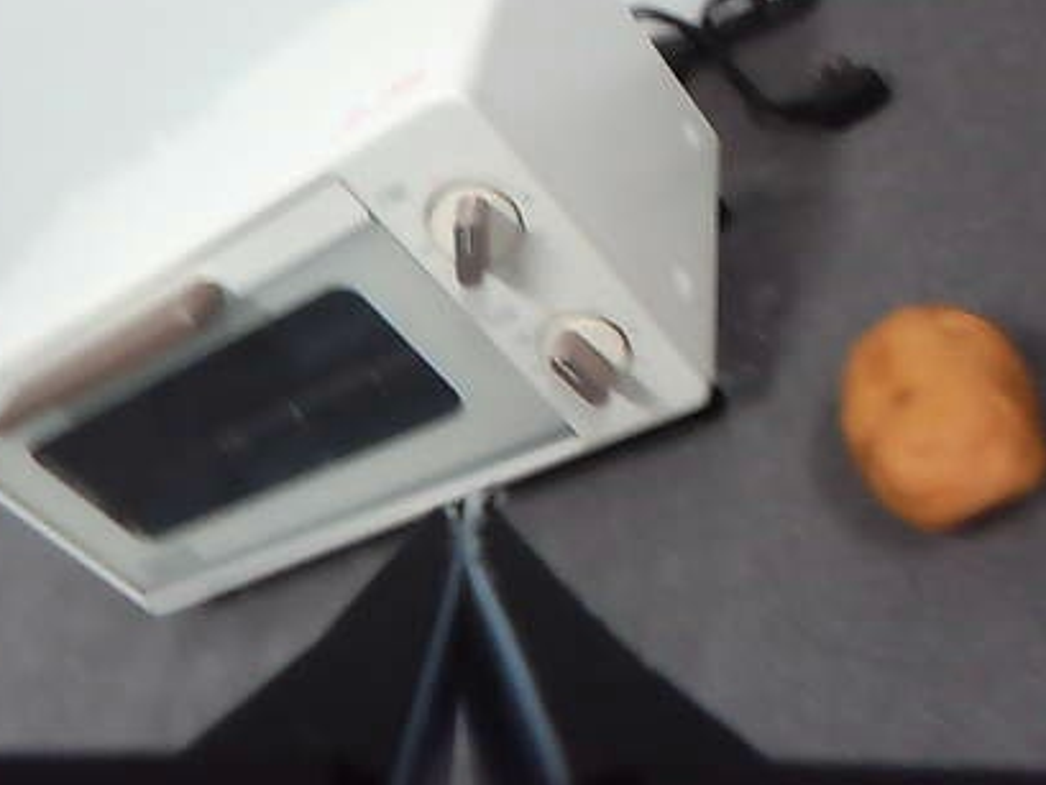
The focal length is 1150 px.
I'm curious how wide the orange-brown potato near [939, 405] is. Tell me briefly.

The estimated width of the orange-brown potato near [939, 405] is 65 millimetres.

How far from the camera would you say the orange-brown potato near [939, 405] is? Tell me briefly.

In this image, the depth of the orange-brown potato near [939, 405] is roughly 369 millimetres.

